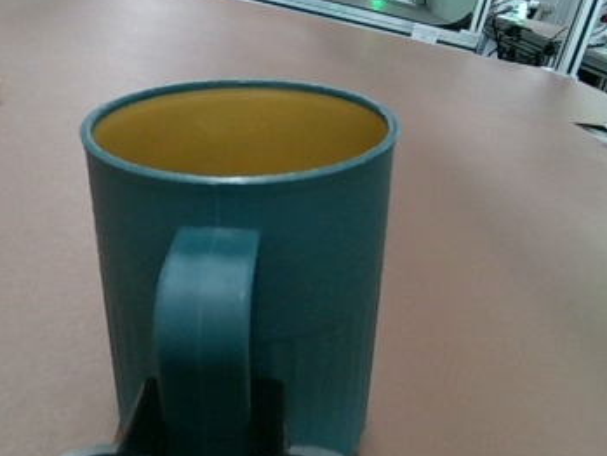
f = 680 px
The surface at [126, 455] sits 12.7 cm from the camera.
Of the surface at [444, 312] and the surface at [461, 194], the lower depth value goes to the surface at [444, 312].
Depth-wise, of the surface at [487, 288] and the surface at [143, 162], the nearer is the surface at [143, 162].
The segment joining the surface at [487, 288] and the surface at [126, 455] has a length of 26.8 cm.
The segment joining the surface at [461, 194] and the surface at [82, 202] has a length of 28.7 cm.
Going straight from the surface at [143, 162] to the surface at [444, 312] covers 18.6 cm.
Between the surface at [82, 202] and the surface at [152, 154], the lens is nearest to the surface at [152, 154].
